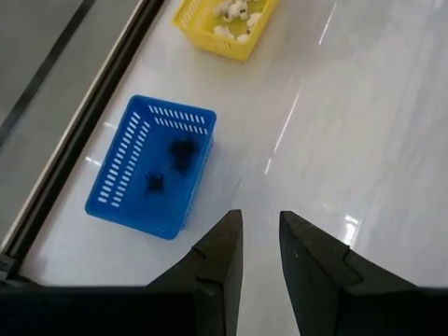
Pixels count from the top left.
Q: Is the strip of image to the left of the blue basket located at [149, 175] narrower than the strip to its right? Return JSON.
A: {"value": "yes"}
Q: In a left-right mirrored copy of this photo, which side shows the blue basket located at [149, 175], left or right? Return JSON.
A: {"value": "right"}
